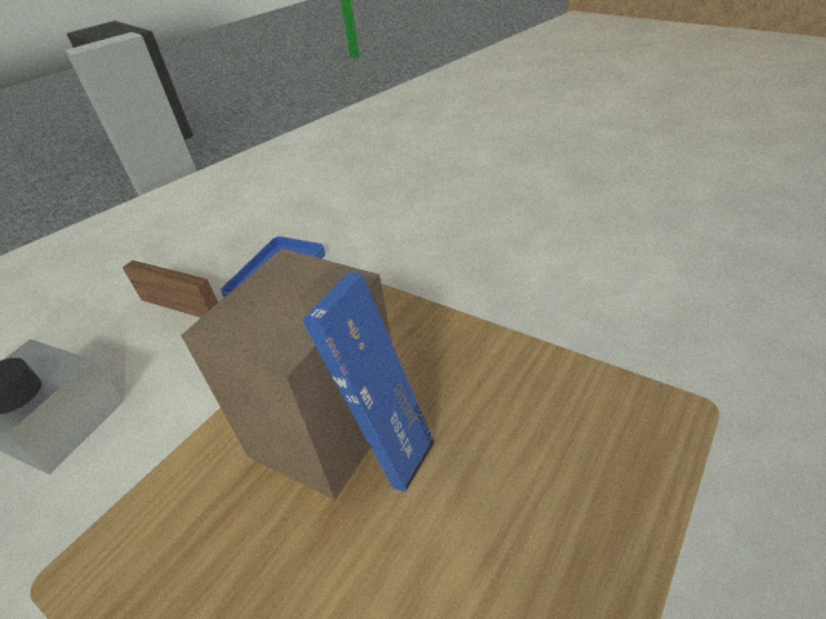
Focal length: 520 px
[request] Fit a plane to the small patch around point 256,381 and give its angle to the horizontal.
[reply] 90 deg.
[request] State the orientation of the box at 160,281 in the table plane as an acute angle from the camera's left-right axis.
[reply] 25 deg.
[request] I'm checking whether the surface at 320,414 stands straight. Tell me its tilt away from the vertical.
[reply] 0 deg.
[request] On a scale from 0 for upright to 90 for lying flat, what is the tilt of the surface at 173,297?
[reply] 0 deg.
